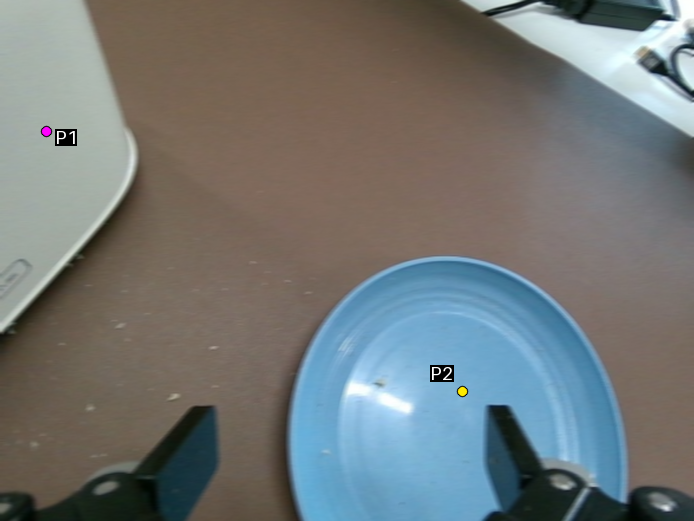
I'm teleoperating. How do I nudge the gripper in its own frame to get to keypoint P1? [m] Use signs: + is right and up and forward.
-0.114, 0.102, 0.012
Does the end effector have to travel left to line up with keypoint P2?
no
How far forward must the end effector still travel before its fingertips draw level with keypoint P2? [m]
0.108
